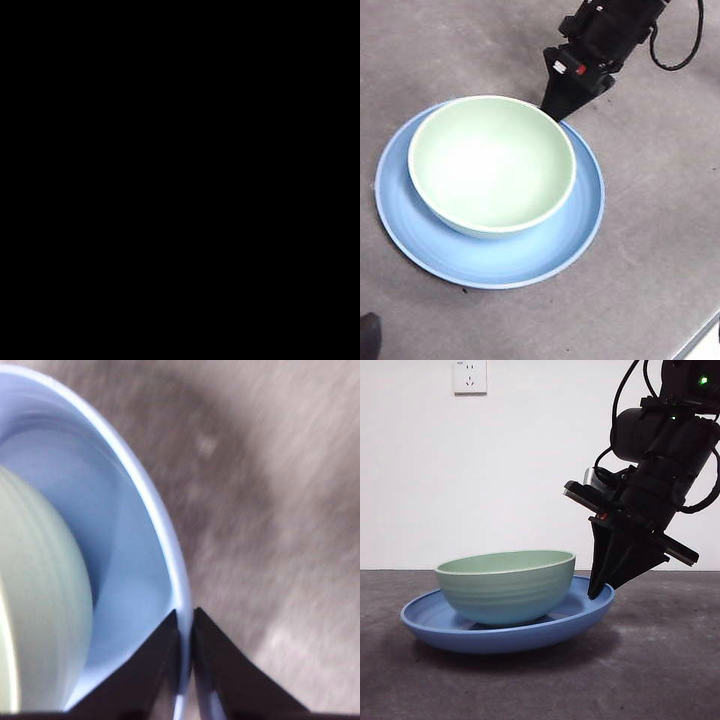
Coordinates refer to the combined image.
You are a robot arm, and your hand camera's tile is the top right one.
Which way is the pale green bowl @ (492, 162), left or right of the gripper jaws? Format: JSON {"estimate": "left"}
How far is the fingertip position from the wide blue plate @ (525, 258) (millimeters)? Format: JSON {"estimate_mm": 282}
